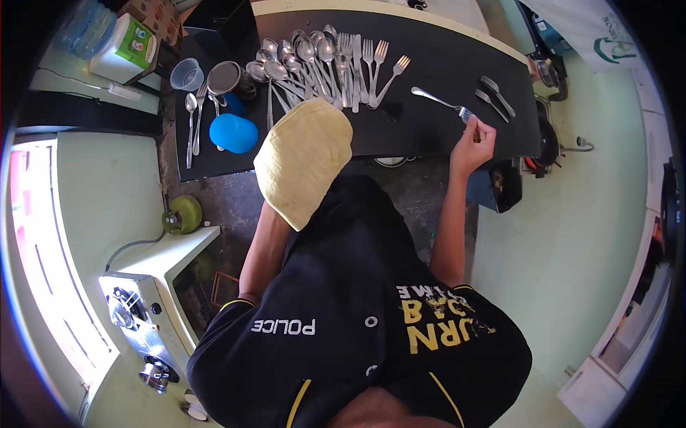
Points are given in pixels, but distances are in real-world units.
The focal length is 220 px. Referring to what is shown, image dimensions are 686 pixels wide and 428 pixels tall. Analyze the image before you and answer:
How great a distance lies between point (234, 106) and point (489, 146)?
20.05 inches

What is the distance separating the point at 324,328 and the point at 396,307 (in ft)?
0.255

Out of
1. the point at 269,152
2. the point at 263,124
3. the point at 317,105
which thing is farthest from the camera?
the point at 263,124

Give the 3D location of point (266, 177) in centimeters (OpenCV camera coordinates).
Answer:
(-12.2, -5.5, 32.9)

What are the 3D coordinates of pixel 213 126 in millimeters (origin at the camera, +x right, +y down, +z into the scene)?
(-218, -145, 302)

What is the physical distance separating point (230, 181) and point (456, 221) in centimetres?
145.1

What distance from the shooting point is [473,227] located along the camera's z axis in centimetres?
183.3

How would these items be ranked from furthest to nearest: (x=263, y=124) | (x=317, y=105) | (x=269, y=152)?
1. (x=263, y=124)
2. (x=317, y=105)
3. (x=269, y=152)

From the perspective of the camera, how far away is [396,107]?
0.474m

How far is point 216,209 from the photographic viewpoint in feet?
4.578

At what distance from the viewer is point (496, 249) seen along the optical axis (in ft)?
5.114

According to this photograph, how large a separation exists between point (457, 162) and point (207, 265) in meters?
1.687

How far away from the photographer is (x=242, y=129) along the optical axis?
0.360 m

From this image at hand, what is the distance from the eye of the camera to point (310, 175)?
14.58 inches

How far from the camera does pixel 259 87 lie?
0.376 meters

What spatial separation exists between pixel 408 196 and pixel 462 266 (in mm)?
1278

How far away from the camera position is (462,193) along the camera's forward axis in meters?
0.417

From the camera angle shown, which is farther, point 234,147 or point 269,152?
point 234,147

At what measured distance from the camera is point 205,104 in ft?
1.192

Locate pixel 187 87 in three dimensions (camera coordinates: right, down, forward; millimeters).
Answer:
(-341, -276, 329)

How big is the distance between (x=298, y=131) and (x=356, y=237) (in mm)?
198
